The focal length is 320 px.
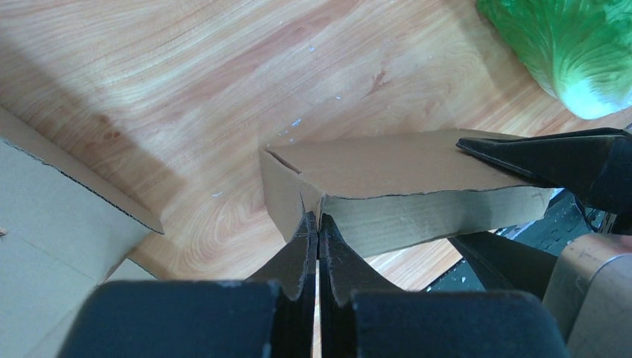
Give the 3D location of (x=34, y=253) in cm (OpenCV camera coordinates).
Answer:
(-18.4, 4.5, 20.4)

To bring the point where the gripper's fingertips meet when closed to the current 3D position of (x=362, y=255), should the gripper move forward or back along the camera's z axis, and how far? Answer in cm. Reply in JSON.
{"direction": "forward", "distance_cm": 2.6}

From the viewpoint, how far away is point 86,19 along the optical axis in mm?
187

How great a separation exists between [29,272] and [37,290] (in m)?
0.014

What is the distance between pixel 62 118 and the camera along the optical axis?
19.4 centimetres

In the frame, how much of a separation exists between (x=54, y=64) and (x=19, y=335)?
0.179m

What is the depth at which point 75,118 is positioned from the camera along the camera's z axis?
7.74 inches

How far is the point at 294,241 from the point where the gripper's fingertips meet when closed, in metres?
0.042

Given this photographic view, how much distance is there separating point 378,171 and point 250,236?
5.00 inches

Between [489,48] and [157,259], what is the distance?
0.325 metres

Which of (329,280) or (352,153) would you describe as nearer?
(329,280)

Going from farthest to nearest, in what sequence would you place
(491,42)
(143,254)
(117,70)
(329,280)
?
(491,42)
(143,254)
(117,70)
(329,280)

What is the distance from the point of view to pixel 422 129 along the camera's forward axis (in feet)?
0.924

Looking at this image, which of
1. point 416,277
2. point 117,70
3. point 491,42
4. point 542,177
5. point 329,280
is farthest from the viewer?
point 416,277

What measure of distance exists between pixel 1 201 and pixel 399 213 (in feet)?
0.773

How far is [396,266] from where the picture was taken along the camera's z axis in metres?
0.308

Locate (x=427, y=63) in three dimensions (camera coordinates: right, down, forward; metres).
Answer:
(0.088, -0.099, 0.267)

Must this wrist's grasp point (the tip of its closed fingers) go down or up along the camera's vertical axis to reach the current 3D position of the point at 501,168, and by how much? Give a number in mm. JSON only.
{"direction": "up", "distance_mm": 25}

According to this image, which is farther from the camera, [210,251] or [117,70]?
[210,251]

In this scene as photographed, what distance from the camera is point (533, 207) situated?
0.697 feet

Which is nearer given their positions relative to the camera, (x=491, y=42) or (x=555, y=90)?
(x=555, y=90)

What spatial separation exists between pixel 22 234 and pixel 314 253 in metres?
0.211

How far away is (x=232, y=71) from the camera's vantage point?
0.220 metres

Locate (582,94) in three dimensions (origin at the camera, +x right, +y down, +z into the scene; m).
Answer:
(0.215, -0.072, 0.262)

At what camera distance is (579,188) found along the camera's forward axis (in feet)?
0.372

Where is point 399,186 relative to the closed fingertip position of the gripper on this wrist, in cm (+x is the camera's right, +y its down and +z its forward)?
(3.8, -1.6, 0.2)

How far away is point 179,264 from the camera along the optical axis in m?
0.239
